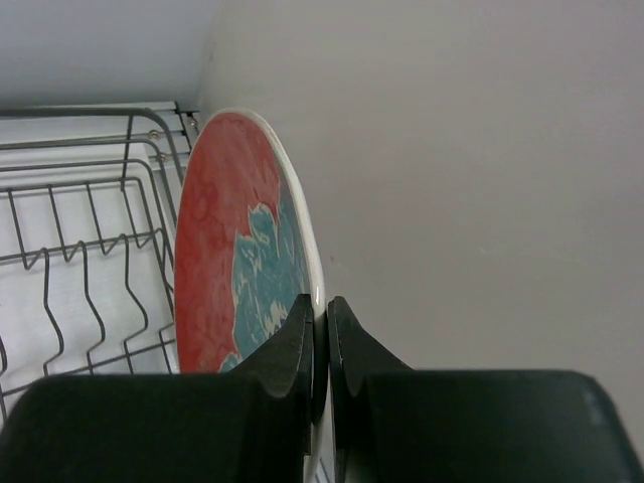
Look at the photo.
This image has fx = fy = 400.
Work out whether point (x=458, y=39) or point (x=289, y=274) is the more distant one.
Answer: Point (x=458, y=39)
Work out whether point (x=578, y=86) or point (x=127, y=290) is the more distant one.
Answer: Point (x=127, y=290)
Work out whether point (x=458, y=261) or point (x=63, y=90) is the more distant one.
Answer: Point (x=63, y=90)
